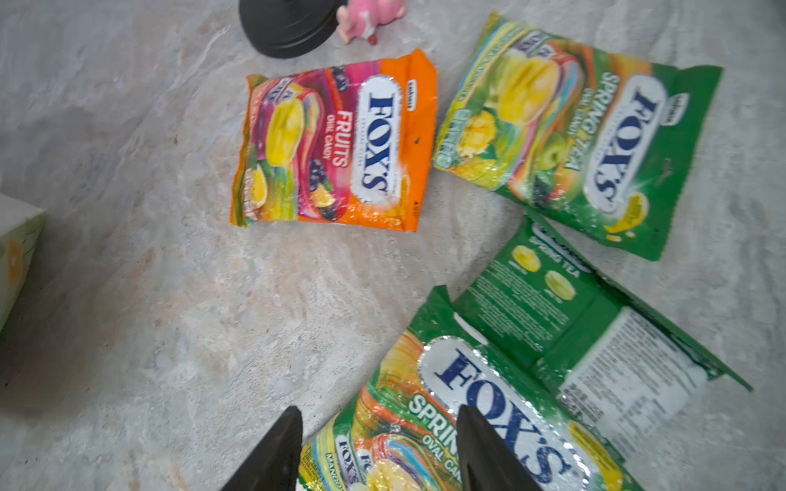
- For moving the candy packet @ <610, 356> to the Spring Tea packet @ <571, 127>, state the direction in the image: up or down.
= up
- Would the gripper be moving away from the Spring Tea packet @ <571, 127> if it shifted to the right? (Y/N)
= N
- Which horizontal direction, as seen in the wrist camera image, should the candy packet @ <610, 356> be moved so it's aligned with the gripper?
= left
- Is advancing the gripper 2cm enough to take its fingertips past the candy packet @ <610, 356>? (Y/N)
= N
